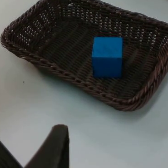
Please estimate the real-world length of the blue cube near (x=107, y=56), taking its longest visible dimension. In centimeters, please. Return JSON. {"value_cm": 6.9}
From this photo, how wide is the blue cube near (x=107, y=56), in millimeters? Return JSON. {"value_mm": 48}
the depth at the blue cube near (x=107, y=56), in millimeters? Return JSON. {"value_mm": 443}
